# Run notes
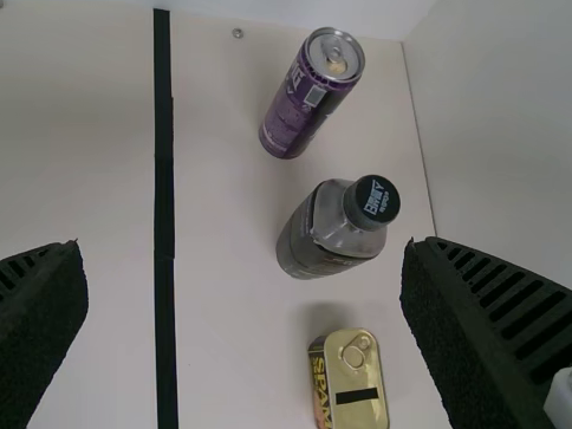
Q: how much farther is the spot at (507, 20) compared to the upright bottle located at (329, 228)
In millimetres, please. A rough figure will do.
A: About 89mm
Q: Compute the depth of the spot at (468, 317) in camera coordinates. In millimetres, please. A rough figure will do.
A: About 81mm
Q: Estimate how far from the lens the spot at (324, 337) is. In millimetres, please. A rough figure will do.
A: About 438mm
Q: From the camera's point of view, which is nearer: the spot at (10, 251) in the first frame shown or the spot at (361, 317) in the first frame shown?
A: The spot at (10, 251) in the first frame shown
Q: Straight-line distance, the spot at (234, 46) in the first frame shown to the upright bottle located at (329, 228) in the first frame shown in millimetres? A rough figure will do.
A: About 289mm
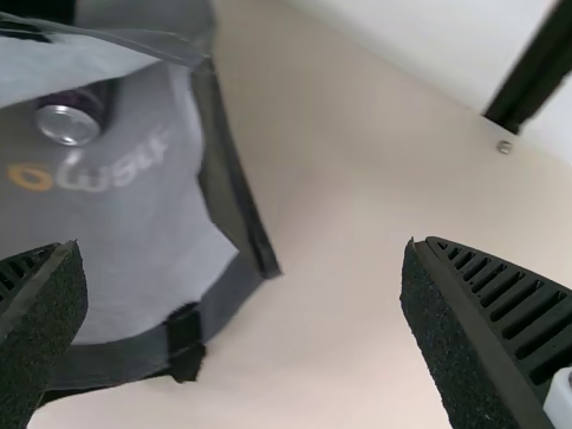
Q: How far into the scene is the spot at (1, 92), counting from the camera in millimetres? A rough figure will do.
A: About 221mm
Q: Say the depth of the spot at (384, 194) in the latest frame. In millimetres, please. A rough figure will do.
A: About 447mm
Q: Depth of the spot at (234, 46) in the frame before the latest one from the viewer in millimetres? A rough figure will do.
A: About 545mm
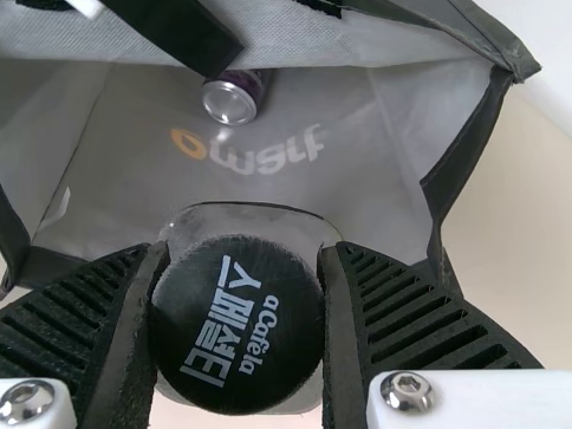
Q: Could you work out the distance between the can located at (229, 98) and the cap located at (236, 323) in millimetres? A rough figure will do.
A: About 360mm
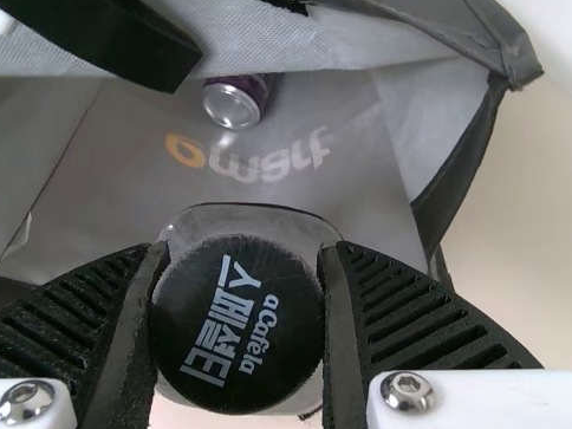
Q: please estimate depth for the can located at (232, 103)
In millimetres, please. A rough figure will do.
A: About 401mm
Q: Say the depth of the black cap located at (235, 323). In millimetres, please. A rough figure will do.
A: About 94mm
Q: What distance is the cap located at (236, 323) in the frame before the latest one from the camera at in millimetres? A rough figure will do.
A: About 94mm
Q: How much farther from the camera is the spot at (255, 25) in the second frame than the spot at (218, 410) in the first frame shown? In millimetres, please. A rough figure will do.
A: 104mm
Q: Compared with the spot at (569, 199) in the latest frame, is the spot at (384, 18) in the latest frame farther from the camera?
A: No
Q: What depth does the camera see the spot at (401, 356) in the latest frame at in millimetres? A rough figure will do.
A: About 77mm
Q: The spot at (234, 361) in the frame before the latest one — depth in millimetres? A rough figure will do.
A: About 94mm
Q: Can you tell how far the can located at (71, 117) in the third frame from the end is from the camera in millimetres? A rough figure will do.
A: About 413mm
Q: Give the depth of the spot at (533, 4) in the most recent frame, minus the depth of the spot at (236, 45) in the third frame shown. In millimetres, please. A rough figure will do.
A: 199mm
